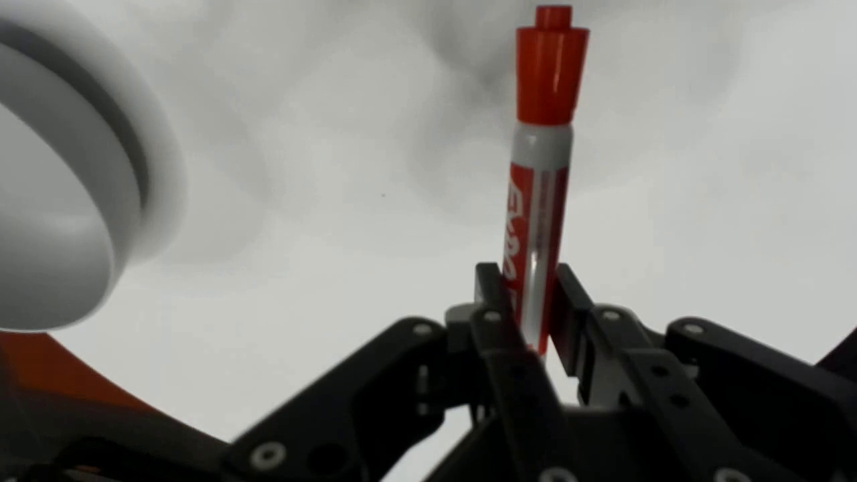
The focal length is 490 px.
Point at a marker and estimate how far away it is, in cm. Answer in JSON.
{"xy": [552, 42], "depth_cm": 12.3}
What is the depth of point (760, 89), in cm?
22.6
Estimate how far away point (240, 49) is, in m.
0.242
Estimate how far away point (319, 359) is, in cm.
38.4
